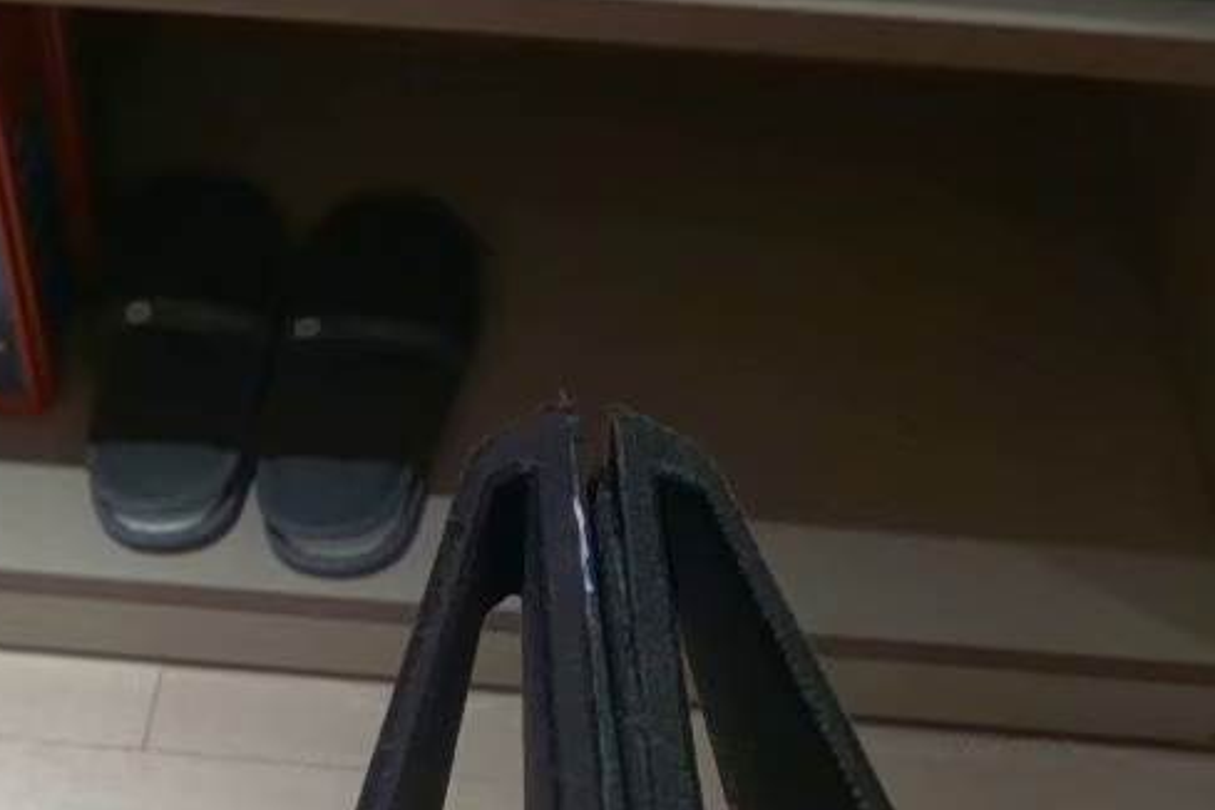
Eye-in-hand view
The span of the slipper at <391, 262> from edge to edge is 4 in.
The slipper at <391, 262> lies at roughly 37 in from the camera.
